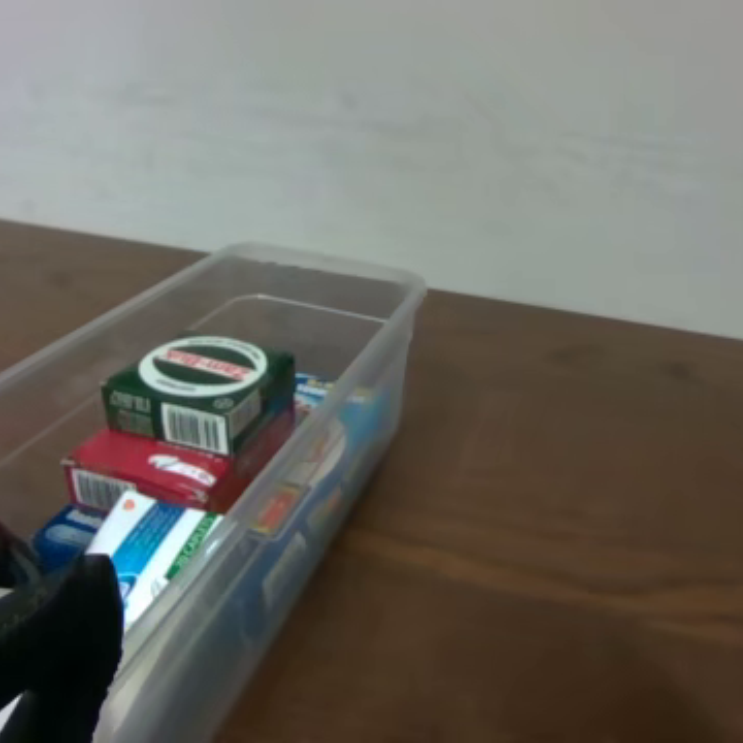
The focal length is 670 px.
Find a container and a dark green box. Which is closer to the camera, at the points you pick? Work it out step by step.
Container: pixel (316, 306), depth ≈ 40.7 cm
Dark green box: pixel (188, 399), depth ≈ 27.4 cm
Compare the depths: 27.4 < 40.7
Answer: dark green box
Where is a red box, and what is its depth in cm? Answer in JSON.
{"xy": [118, 463], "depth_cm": 27.5}
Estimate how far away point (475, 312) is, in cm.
59.0
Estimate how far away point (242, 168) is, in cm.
60.3
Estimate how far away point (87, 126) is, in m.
0.618
